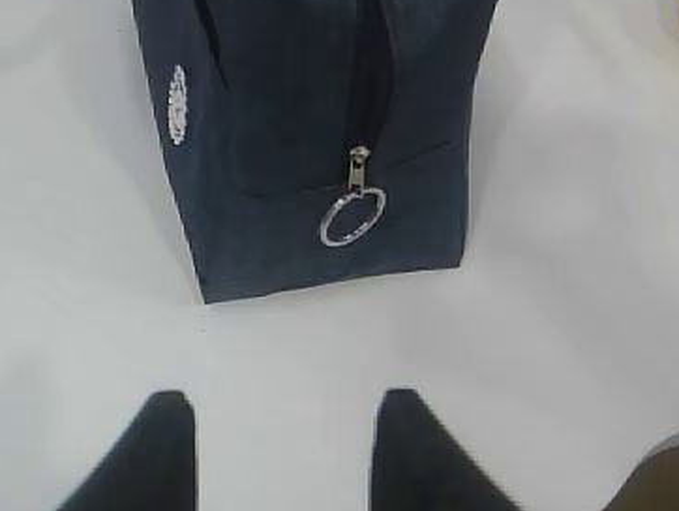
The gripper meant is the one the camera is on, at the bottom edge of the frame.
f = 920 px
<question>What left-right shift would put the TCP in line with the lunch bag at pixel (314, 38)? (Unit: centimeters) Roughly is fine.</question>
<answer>1 cm to the right</answer>
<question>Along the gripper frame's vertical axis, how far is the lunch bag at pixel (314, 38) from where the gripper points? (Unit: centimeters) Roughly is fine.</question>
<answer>2 cm up</answer>
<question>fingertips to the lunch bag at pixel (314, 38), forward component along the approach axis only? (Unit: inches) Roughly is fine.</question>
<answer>8 in</answer>
